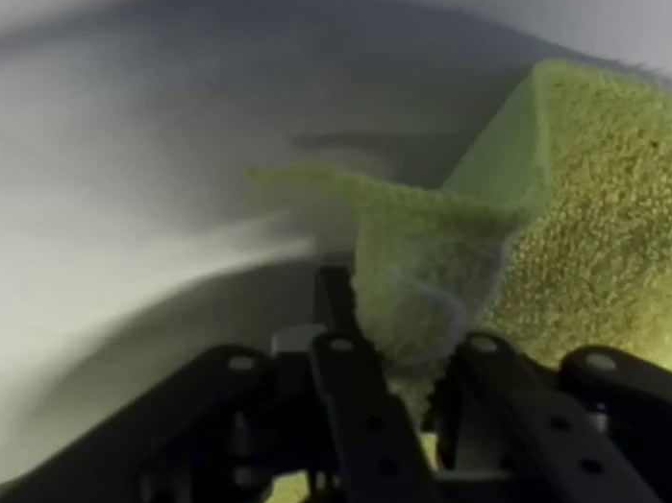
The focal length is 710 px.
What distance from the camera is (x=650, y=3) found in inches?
6.77

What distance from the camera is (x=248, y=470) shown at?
0.122 m

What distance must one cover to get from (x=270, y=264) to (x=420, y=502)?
10.1 cm

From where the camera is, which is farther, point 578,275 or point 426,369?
point 578,275

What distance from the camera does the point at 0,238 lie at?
0.159 meters

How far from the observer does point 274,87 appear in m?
0.159

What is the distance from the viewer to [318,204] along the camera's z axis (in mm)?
175

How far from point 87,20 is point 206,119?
1.32 inches

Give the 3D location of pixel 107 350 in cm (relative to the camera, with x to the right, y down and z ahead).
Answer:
(-5.9, 2.6, 17.8)

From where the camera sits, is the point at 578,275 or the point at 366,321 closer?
the point at 366,321

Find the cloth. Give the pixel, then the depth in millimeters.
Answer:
(648, 234), 186 millimeters

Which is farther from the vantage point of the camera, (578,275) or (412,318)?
(578,275)

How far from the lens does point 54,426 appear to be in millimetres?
184

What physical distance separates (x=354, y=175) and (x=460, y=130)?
31 millimetres

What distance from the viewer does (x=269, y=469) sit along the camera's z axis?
0.408ft

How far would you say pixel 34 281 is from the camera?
0.543 feet

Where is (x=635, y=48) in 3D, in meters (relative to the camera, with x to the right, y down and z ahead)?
(0.071, -0.049, 0.176)
